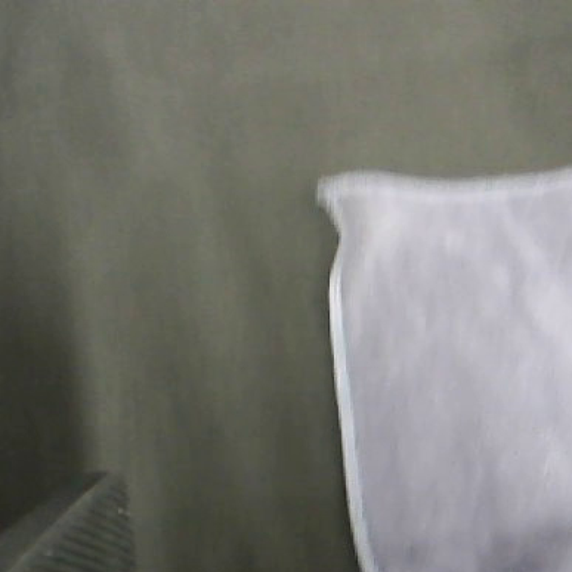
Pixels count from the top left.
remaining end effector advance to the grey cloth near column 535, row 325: 215 millimeters
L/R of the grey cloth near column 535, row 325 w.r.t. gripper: Right
